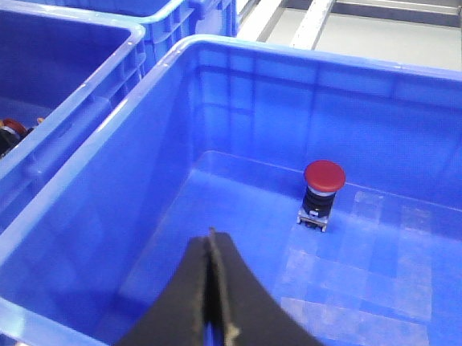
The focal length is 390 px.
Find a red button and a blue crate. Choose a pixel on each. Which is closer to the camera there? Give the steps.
Red button: at (325, 176), depth ≈ 38.3 cm
Blue crate: at (209, 145), depth ≈ 51.5 cm
Compare the depths: 38.3 < 51.5
Answer: red button
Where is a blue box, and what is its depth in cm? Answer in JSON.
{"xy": [177, 6], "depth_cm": 48.9}
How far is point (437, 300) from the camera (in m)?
0.370
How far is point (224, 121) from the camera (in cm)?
48.0
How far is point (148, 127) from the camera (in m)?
0.370
